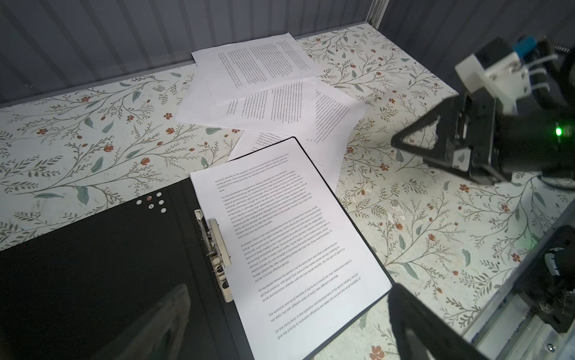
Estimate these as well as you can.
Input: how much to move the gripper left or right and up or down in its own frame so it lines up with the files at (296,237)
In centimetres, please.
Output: right: 1.7 cm, then down: 13.4 cm
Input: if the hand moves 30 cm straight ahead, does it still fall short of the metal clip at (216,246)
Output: nope
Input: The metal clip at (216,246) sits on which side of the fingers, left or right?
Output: left
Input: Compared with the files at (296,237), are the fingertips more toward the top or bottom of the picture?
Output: bottom
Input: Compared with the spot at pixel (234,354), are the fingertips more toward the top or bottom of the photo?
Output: top
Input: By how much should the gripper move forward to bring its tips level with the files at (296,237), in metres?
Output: 0.189 m
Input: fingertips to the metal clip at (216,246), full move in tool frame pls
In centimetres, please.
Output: left: 10.0 cm, then down: 12.3 cm, then forward: 16.1 cm
